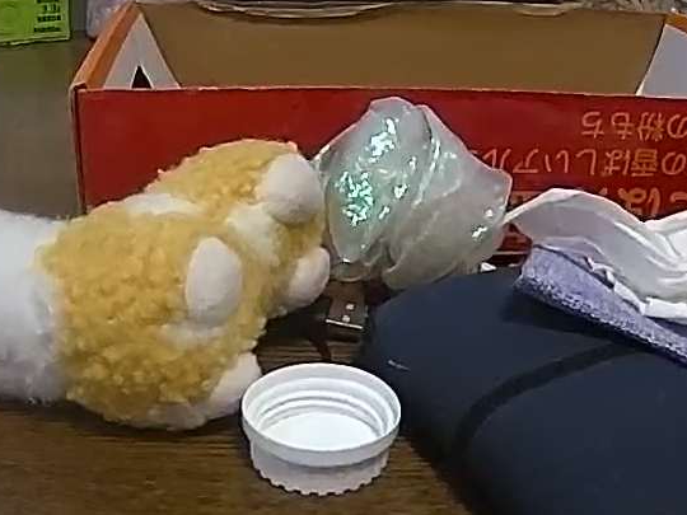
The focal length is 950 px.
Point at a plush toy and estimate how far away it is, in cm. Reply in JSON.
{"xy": [135, 309], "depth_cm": 23.3}
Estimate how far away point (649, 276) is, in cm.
27.5
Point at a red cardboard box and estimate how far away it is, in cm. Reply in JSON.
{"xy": [664, 115], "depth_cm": 33.6}
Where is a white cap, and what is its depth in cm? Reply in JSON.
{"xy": [318, 425], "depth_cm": 24.0}
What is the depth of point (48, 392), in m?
0.251
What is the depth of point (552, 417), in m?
0.221
